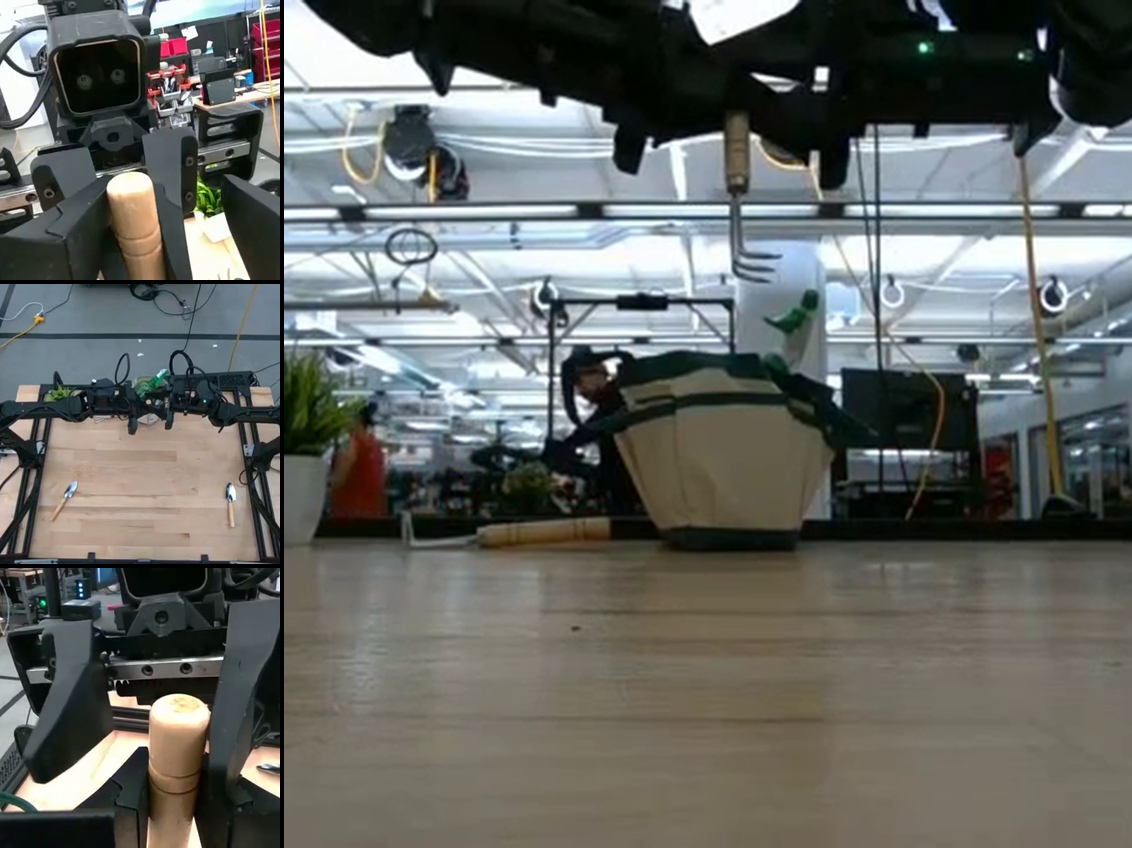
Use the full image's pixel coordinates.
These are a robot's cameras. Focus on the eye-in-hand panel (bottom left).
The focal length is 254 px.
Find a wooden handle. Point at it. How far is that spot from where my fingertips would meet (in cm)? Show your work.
Where the fingertips would meet: at (164, 755), depth ≈ 11.0 cm
Wooden handle: at (178, 736), depth ≈ 7.2 cm
Ahead = object depth - fingertip depth = 7.2 - 11.0 = -3.8 cm
Right of the fingertips ≈ 0.1 cm
Down from the fingertips ≈ -1.2 cm
Distance = √(ahead² + right² + down²) = √((-3.8)² + 0.1² + (-1.2)²) = 4.0 cm
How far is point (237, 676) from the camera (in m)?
0.085
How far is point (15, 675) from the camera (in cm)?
271.6
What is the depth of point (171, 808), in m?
0.083
